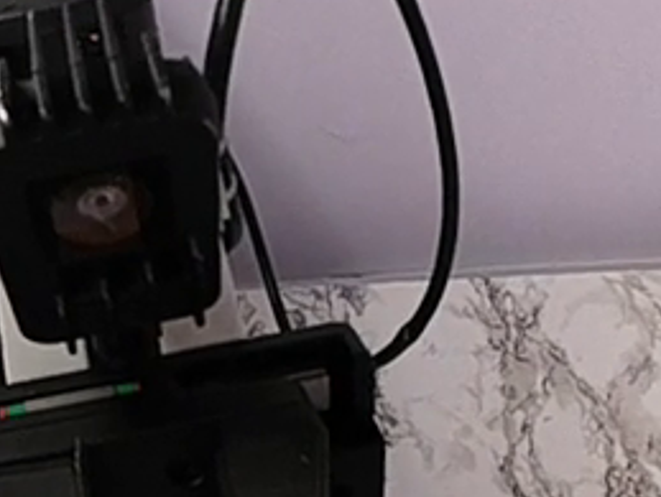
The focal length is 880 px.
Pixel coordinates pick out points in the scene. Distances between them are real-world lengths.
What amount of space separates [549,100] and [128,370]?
0.644 meters

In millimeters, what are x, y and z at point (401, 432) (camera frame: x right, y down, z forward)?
(51, 127, 604)

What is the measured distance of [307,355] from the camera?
0.617ft

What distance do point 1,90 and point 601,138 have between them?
741mm

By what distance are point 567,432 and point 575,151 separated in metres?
0.289

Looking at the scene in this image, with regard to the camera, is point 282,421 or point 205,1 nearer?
point 282,421

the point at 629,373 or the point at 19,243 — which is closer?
the point at 19,243

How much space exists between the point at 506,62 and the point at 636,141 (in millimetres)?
161

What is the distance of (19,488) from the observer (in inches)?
5.78

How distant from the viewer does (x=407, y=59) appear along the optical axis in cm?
71.4

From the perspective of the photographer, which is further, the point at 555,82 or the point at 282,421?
the point at 555,82

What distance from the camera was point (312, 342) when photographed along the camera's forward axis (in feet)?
0.616

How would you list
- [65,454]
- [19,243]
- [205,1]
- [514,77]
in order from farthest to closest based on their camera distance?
[514,77] → [205,1] → [65,454] → [19,243]

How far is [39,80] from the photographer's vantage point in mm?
110

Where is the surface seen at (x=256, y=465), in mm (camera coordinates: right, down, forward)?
(-13, 39, 156)

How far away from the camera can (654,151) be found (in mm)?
802

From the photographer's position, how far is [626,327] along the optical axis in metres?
0.709

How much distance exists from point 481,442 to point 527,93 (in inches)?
12.42

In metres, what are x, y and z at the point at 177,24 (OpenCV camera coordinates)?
(-0.117, -0.176, 0.665)

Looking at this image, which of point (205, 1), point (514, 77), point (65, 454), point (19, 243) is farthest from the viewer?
point (514, 77)

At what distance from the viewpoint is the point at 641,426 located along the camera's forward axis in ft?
2.015

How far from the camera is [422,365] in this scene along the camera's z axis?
662mm

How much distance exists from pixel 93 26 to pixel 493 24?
0.630 metres
